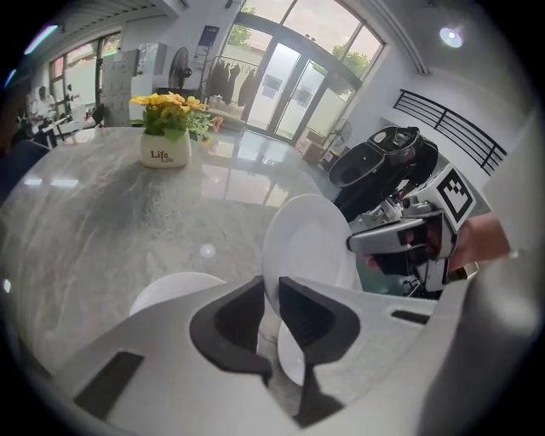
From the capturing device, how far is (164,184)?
216mm

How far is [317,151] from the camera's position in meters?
3.189

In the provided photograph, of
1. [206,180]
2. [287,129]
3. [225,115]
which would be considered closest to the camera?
[206,180]

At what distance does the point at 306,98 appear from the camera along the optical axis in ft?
9.026

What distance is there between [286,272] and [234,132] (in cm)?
362.8

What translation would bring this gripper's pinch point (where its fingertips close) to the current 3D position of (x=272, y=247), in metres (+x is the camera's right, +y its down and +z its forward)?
(-0.005, -0.023, 0.004)

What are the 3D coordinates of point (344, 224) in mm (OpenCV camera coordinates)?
(102, 13, 158)

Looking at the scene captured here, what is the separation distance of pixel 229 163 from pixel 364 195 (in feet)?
3.586

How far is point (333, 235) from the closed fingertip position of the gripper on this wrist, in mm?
89

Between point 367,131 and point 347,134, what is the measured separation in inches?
36.40

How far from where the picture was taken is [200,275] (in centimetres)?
15.1

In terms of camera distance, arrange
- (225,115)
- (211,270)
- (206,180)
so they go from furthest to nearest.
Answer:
(225,115) → (206,180) → (211,270)

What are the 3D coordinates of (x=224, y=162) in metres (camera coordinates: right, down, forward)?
(-0.131, -0.151, 0.341)

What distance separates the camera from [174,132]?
19.3cm

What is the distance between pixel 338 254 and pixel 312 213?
68mm

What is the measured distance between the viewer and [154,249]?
0.465 feet

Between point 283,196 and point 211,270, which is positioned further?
point 283,196

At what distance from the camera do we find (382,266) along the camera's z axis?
141 millimetres

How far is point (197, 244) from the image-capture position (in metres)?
0.176

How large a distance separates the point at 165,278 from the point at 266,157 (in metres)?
0.466

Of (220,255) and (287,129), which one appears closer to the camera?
(220,255)

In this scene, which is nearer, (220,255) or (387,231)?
(387,231)

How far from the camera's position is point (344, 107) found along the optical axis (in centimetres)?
287.5

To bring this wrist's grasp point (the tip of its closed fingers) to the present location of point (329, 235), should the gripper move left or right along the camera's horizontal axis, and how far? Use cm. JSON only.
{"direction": "right", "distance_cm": 6.7}

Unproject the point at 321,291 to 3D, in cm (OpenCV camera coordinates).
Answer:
(3.2, 4.8, 6.9)

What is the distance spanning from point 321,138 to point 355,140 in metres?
1.248

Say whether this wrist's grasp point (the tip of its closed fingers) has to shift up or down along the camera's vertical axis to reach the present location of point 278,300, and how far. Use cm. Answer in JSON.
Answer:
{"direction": "down", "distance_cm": 2.6}
